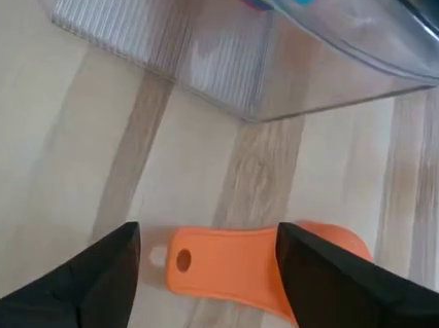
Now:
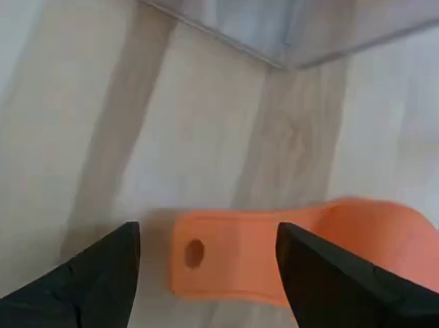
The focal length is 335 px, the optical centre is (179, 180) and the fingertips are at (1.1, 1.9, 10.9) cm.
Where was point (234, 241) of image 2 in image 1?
[214, 252]
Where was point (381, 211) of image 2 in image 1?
[329, 232]
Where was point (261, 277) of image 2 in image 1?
[237, 281]
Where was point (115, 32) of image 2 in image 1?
[128, 91]
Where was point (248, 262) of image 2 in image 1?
[224, 268]
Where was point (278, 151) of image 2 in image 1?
[249, 183]
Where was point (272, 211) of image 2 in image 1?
[244, 230]
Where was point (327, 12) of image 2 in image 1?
[287, 81]
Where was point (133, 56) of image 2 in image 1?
[141, 110]
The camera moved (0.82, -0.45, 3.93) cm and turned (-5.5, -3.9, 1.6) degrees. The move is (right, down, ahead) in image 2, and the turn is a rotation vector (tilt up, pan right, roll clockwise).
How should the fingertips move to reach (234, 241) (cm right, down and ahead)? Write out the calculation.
Same point in image 1: (214, 252)
Lens distortion: small
With the camera's turn undone = (214, 252) rotated by (5.5, 3.9, -1.6) degrees = (238, 218)
Disparity in y = 218 − 241 = -23 px
Pixels from centre = 218 − 180 = 38 px
Depth = (focal length × move down − pixels from centre × move ahead) / disparity = (335 × (-0.45) − 38 × 3.93) / (-23) = (-150.75 − 149.34) / (-23) = -300.09 / (-23) = 13.0 cm
Right of the camera = (x − centre x) × depth / focal length = (234 − 179) × 13.0 / 335 = 2.1 cm
Down from the camera = (y − centre y) × depth / focal length = (241 − 180) × 13.0 / 335 = 2.4 cm
From the fingertips = (right, down, depth) − fingertips = (2.1, 2.4, 13.0) − (1.1, 1.9, 10.9) = (1.0, 0.5, 2.1) cm
If I closed now, would that point be between the fingertips? no
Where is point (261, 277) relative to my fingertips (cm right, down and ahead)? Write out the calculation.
Same point in image 1: (237, 281)
Lens distortion: small
With the camera's turn undone = (237, 281) rotated by (5.5, 3.9, -1.6) degrees = (261, 246)
Disparity in y = 246 − 277 = -31 px
Pixels from centre = 246 − 180 = 66 px
Depth = (focal length × move down − pixels from centre × move ahead) / disparity = (335 × (-0.45) − 66 × 3.93) / (-31) = (-150.75 − 259.38) / (-31) = -410.13 / (-31) = 13.2 cm
Right of the camera = (x − centre x) × depth / focal length = (261 − 179) × 13.2 / 335 = 3.2 cm
Down from the camera = (y − centre y) × depth / focal length = (277 − 180) × 13.2 / 335 = 3.8 cm
From the fingertips = (right, down, depth) − fingertips = (3.2, 3.8, 13.2) − (1.1, 1.9, 10.9) = (2.1, 1.9, 2.3) cm
If I closed now, would that point be between the fingertips? no
